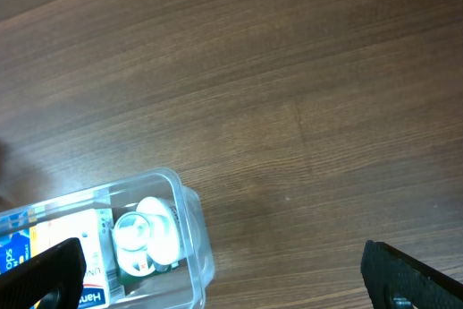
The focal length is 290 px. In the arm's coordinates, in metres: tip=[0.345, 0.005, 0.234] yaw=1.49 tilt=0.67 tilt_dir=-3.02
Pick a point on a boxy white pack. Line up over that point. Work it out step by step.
Boxy white pack: pixel (87, 225)
Where the gripper would land: (265, 226)
Offset right in the image: about -0.196 m
Offset up in the image: about -0.002 m
Image right, in the arm's axes = (cos(yaw), sin(yaw)) = (cos(1.49), sin(1.49)) = (0.081, 0.997)
Image up, in the arm's axes = (-sin(yaw), cos(yaw)) = (-0.997, 0.081)
Move = offset right * image right + offset up * image up = -0.196 * (0.081, 0.997) + (-0.002) * (-0.997, 0.081) = (-0.014, -0.196) m
Goal = tip + move = (0.345, 0.005) + (-0.014, -0.196) = (0.331, -0.191) m
Length of the move = sqrt((-0.014)^2 + (-0.196)^2) = 0.196 m
Lined up to begin with (within 0.02 m)? 0.196 >= 0.02, so no
